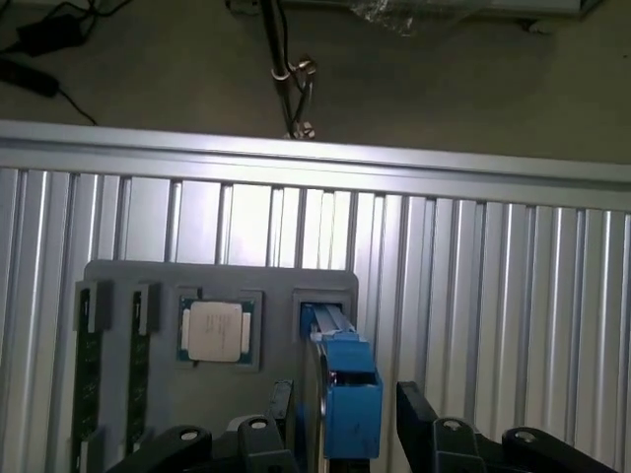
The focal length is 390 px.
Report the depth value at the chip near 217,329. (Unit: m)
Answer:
0.273 m
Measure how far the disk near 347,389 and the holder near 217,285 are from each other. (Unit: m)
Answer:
0.174 m
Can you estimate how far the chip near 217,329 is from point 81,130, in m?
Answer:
0.186 m
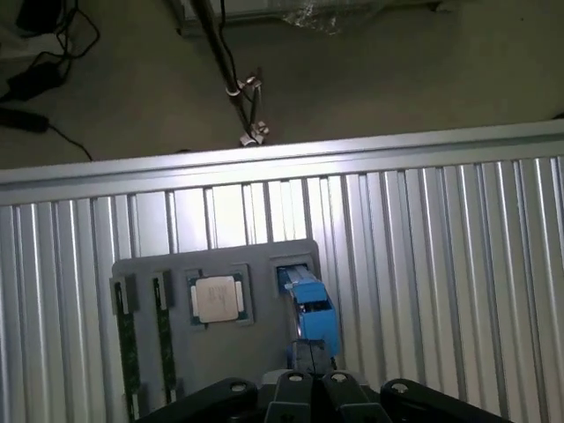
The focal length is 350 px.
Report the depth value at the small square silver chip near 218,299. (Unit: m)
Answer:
0.326 m
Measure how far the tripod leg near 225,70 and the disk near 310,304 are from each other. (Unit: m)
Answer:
0.351 m
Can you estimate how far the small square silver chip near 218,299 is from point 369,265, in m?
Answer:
0.154 m
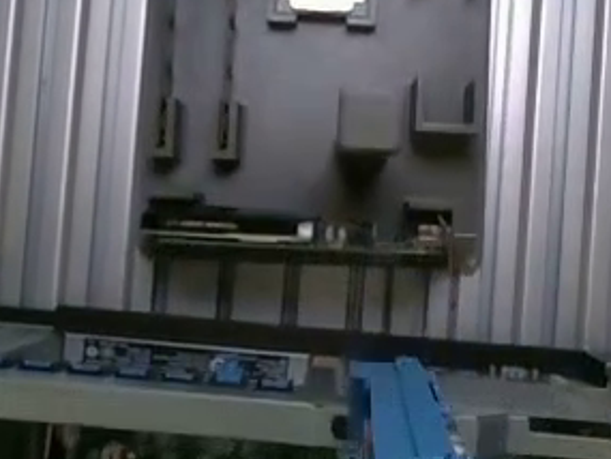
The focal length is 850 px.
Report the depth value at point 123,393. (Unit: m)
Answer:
0.344 m
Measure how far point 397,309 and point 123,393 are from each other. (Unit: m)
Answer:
0.210 m
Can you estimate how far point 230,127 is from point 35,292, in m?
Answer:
0.154 m
